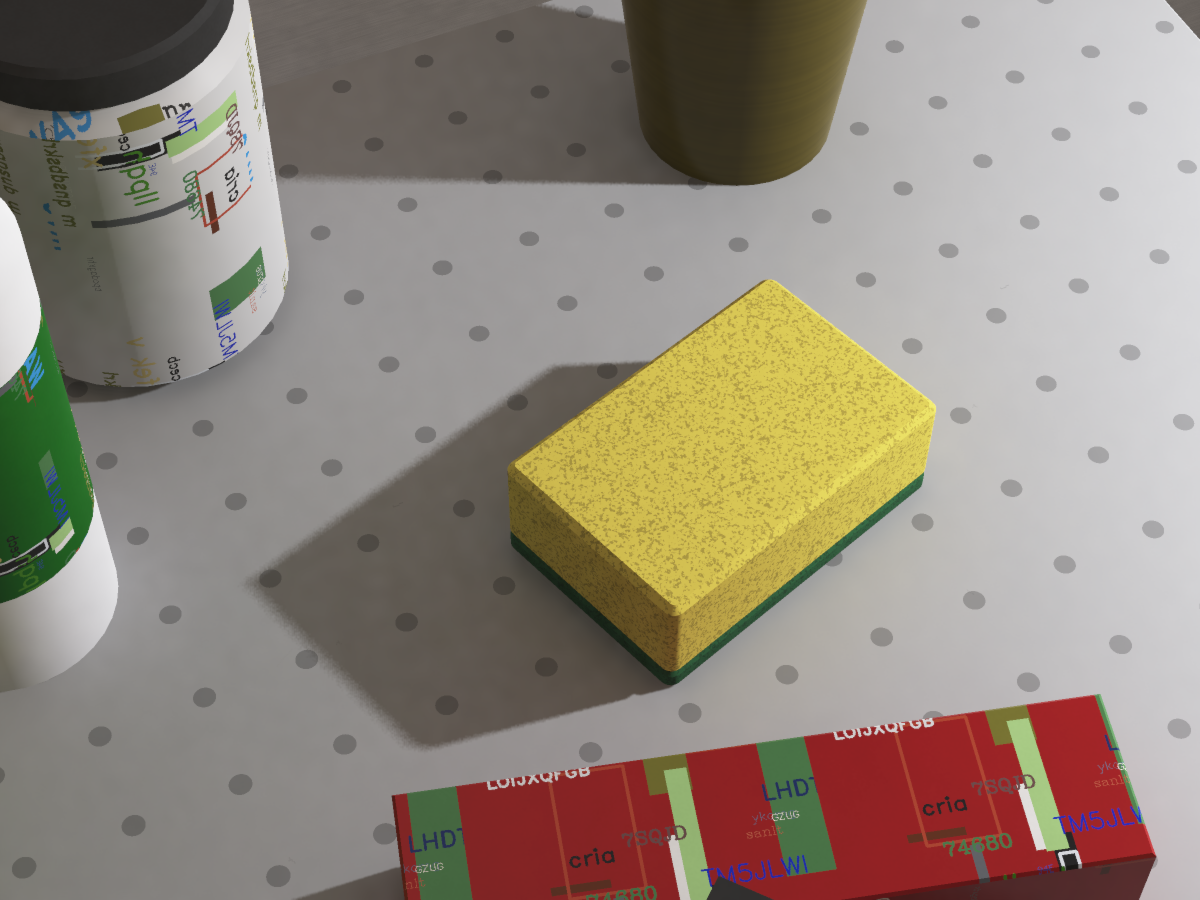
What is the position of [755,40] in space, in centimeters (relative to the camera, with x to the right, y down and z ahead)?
(4.5, -11.9, 68.4)

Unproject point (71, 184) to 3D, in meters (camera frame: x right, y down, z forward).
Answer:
(-0.139, -0.070, 0.619)

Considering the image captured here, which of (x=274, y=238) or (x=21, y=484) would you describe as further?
(x=274, y=238)

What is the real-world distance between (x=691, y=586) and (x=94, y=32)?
208 millimetres

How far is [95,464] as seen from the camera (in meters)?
0.676

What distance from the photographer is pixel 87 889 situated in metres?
0.595

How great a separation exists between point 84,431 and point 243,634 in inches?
3.43

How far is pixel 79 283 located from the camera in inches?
25.62

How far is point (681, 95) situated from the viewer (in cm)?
71.4

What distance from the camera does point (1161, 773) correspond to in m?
0.616

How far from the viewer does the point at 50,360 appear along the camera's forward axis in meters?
0.568

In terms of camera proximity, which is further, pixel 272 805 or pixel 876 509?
pixel 876 509

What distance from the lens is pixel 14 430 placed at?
0.559 meters

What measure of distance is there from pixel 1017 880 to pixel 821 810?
4.9 centimetres

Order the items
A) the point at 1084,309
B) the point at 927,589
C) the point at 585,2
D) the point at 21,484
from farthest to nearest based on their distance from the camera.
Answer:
the point at 585,2, the point at 1084,309, the point at 927,589, the point at 21,484

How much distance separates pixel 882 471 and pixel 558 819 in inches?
5.62

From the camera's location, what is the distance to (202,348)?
682 millimetres
